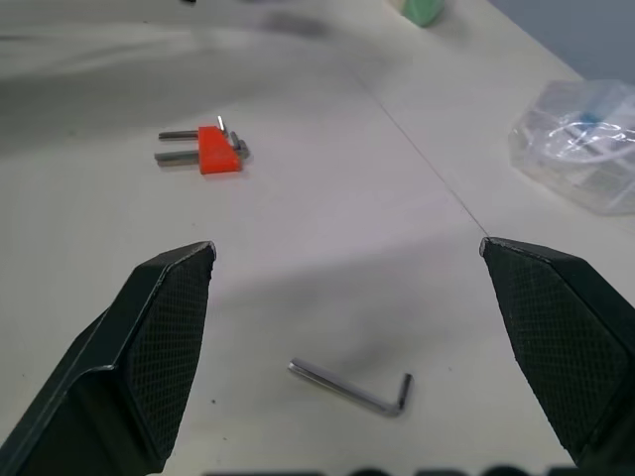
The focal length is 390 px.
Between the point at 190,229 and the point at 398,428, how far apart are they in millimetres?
171

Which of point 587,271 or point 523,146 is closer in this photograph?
point 587,271

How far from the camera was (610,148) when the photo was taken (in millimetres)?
386

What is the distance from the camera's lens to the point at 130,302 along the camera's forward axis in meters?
0.068

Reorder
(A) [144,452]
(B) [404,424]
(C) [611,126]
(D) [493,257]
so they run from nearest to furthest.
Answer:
(A) [144,452] < (D) [493,257] < (B) [404,424] < (C) [611,126]

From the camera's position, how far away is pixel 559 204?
382mm

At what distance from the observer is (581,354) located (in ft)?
0.216

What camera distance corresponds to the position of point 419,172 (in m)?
0.357

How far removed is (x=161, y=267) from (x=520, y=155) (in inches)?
16.56

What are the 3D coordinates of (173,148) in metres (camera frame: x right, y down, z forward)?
(-0.103, -0.065, 0.295)

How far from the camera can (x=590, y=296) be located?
0.219ft

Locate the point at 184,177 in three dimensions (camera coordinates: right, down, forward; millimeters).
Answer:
(-91, -42, 281)

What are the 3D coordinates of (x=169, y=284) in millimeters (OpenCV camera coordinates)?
(-26, 9, 73)

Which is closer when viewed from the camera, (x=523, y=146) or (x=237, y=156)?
(x=237, y=156)

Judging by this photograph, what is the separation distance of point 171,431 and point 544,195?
1.346 feet

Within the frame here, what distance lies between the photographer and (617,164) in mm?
384

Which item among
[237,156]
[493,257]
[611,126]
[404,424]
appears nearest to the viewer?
[493,257]

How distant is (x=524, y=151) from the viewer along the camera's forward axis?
1.330 feet

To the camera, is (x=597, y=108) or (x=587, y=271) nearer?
(x=587, y=271)

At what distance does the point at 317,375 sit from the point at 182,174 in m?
0.168

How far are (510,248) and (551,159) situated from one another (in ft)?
1.201

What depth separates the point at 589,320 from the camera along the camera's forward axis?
64mm

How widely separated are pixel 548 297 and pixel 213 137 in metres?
0.264
